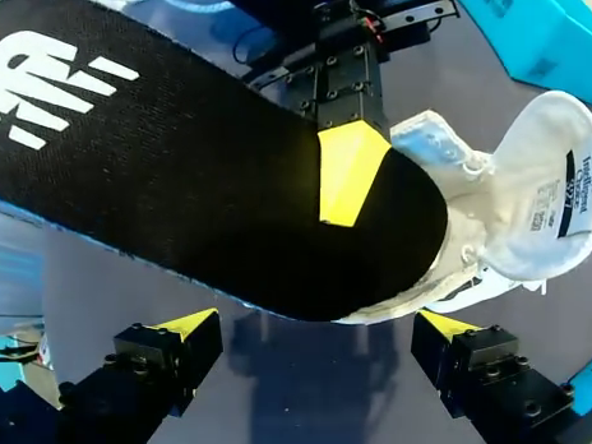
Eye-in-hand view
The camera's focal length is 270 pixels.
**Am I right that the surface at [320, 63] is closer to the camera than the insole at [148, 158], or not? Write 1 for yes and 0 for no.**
0

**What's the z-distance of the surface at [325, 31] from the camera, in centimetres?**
10.1 centimetres

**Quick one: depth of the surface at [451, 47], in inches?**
9.9 inches

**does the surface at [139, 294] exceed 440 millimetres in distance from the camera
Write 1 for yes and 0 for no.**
0

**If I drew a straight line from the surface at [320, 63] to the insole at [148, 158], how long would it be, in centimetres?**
9.5 centimetres

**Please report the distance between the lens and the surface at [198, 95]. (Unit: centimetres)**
6.8 centimetres

